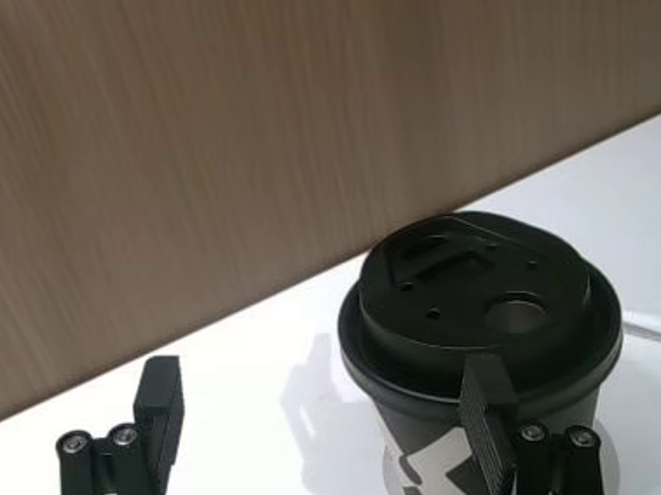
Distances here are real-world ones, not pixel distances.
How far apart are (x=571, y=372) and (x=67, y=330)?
30.3 centimetres

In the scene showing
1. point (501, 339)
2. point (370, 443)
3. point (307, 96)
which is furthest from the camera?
point (307, 96)

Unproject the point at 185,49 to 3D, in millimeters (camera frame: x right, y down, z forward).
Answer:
(-82, -112, 381)

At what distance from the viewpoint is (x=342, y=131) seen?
44.6 centimetres

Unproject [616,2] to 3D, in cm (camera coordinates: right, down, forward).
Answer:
(21.8, -18.7, 52.5)

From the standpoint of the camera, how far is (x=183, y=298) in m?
0.433

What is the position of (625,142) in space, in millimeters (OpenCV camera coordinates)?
(242, -87, 572)

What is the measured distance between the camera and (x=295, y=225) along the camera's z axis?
45.3 cm

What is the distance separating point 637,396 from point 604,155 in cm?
28.0

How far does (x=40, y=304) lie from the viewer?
38.7 cm

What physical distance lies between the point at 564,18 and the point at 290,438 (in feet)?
1.166

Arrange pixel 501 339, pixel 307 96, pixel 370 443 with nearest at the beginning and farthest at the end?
1. pixel 501 339
2. pixel 370 443
3. pixel 307 96

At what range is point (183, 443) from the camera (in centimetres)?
36.5

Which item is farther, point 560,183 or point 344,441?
point 560,183

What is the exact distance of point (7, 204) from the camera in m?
0.358

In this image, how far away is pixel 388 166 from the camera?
18.60 inches

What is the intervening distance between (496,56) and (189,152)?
22.7 cm

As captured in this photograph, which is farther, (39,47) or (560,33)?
(560,33)

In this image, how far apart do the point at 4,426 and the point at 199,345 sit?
0.404 feet

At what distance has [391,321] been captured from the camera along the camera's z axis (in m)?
0.218

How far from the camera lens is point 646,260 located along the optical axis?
419 mm

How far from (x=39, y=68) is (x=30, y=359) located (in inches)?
6.63

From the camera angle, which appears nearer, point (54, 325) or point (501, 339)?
point (501, 339)
